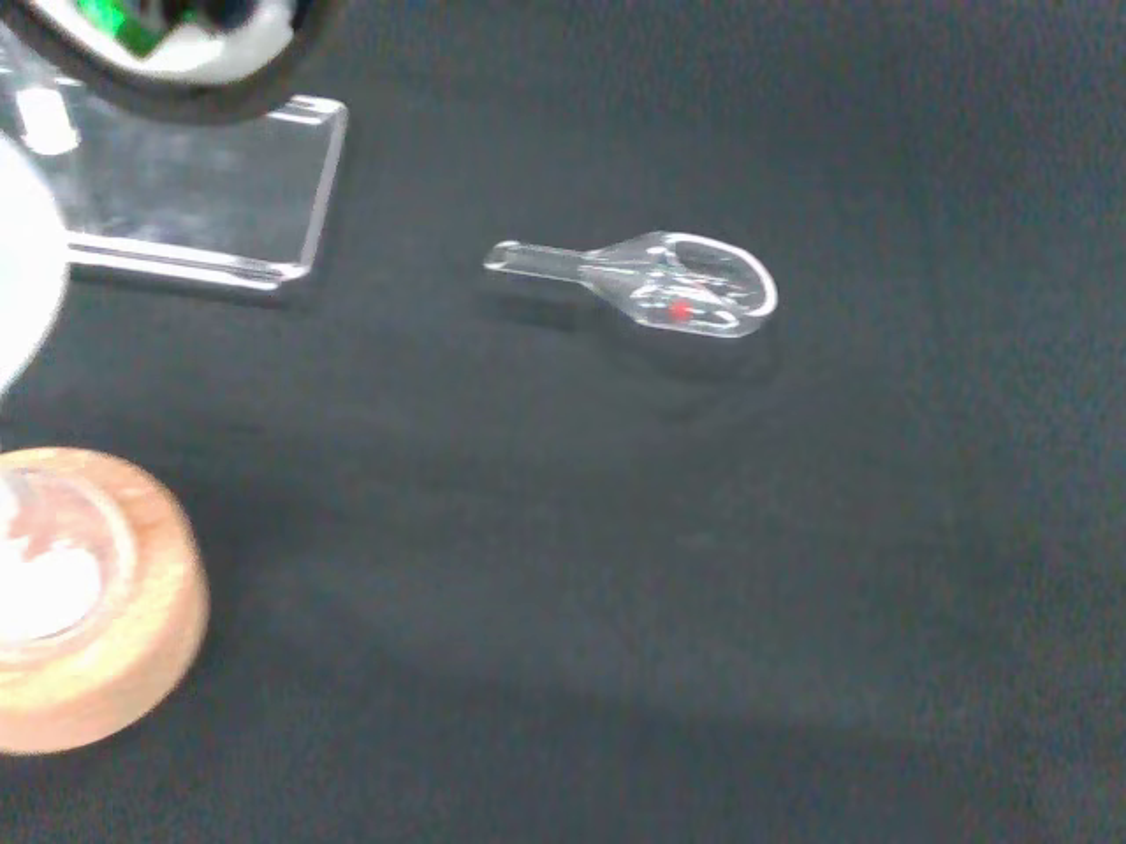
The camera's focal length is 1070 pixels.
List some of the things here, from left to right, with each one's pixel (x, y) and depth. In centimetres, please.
- round wooden base: [87, 684]; 27.0 cm
- clear plastic tray: [240, 210]; 40.7 cm
- clear plastic scoop: [690, 283]; 40.8 cm

